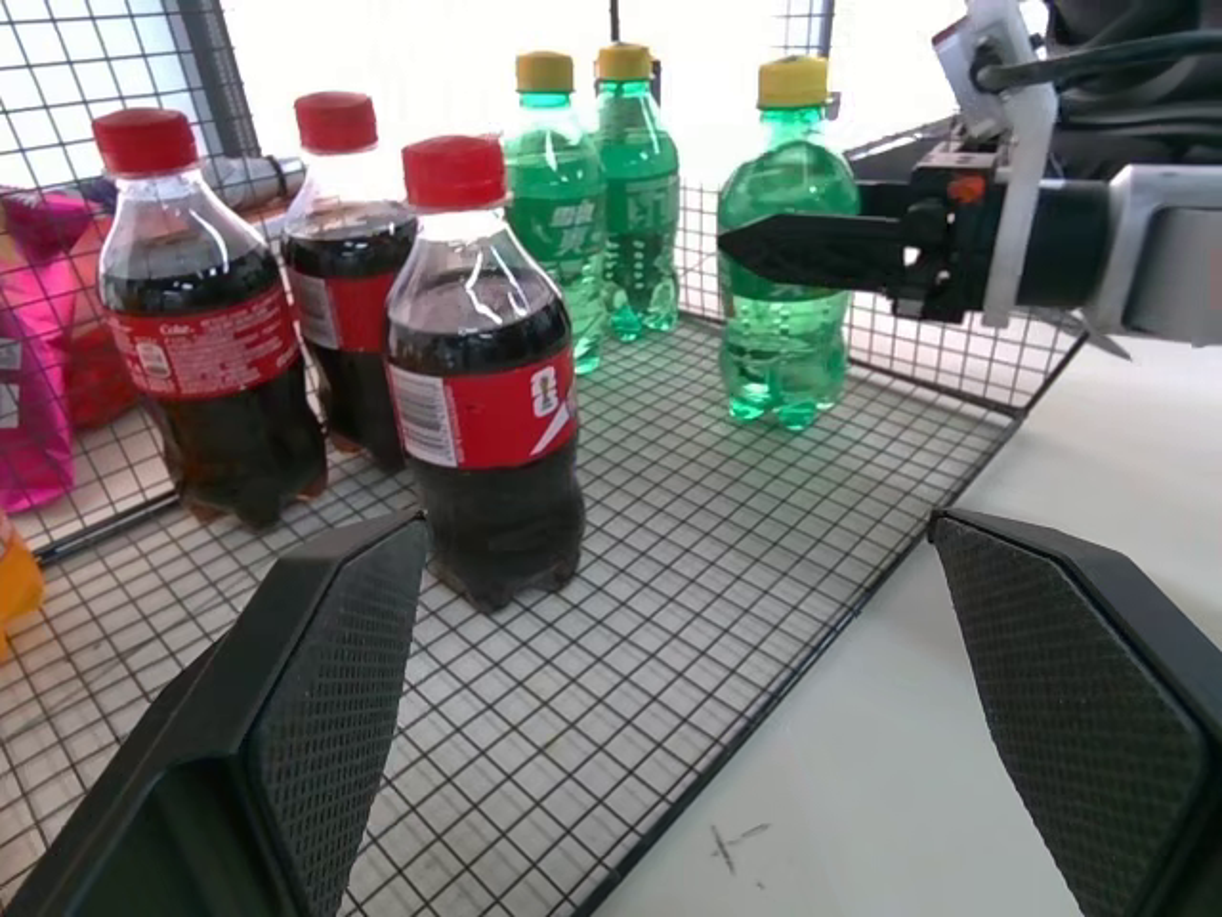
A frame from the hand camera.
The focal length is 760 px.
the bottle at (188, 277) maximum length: 16 centimetres.
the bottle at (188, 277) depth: 25 centimetres.
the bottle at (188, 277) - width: 6 centimetres.
